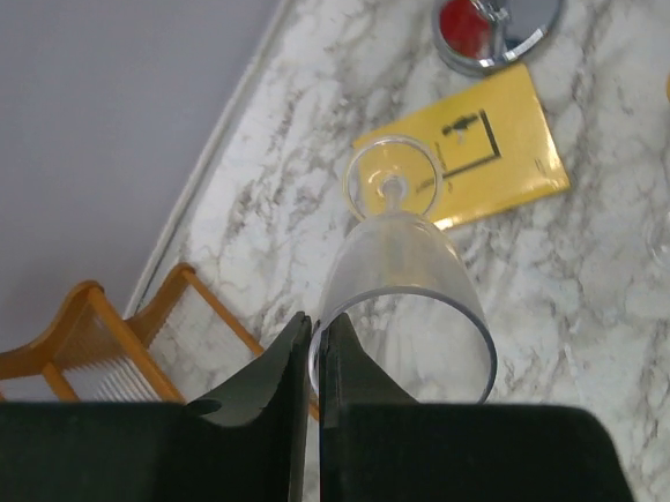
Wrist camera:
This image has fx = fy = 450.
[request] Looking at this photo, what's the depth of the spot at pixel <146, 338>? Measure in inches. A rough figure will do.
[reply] 28 inches.
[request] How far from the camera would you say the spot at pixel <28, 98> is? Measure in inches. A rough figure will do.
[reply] Roughly 20 inches from the viewpoint.
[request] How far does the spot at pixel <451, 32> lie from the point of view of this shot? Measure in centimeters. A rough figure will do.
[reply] The camera is 53 centimeters from the spot at pixel <451, 32>.
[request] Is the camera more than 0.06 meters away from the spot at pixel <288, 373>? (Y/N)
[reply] Y
